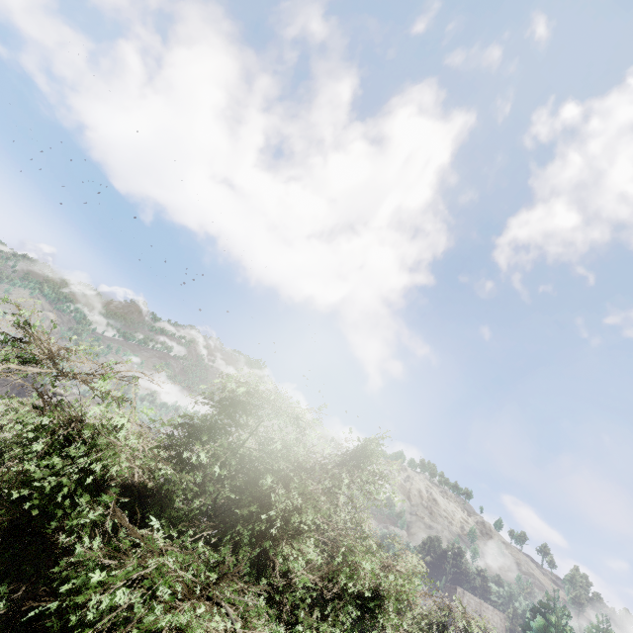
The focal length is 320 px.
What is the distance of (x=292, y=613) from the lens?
4.43m

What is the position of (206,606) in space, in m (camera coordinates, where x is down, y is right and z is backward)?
(2.49, -0.95, -2.71)

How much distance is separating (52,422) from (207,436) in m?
1.61

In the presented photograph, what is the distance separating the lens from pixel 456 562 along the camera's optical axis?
68.6 m

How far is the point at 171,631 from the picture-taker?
91.3 inches

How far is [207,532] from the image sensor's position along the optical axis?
4.12m

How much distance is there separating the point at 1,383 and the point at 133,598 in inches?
1408

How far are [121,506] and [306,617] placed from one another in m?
3.44

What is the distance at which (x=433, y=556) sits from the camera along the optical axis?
7069 centimetres

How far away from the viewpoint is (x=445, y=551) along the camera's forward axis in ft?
231

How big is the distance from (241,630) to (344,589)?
2.38 meters

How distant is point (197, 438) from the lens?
4.12 m

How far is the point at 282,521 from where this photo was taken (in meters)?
3.99

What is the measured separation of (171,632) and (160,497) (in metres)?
2.81

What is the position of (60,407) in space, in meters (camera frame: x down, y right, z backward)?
(1.23, -3.44, -4.25)

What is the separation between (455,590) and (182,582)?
52.1 meters

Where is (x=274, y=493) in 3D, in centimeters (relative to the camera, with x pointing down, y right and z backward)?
(229, -55, -411)

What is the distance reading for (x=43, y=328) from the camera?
369cm
